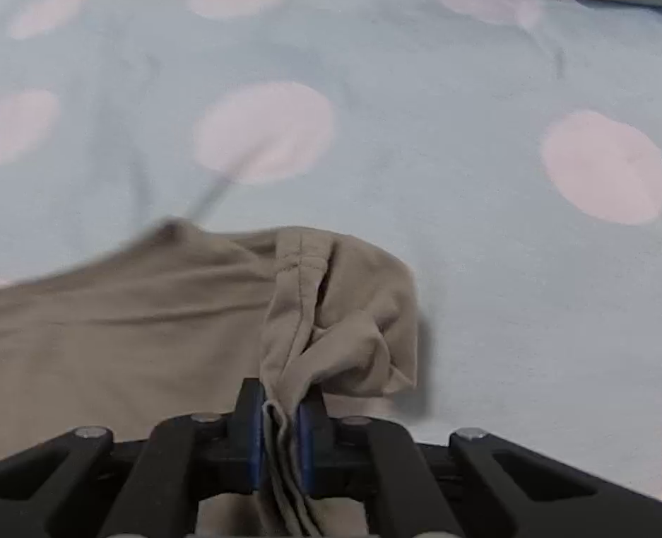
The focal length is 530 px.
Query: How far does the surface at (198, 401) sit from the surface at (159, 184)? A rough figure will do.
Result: About 12 centimeters
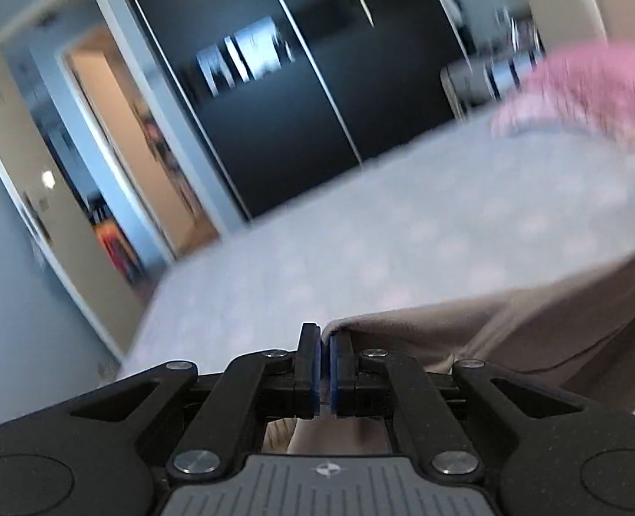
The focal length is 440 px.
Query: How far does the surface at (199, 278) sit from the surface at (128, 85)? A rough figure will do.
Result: About 308 centimeters
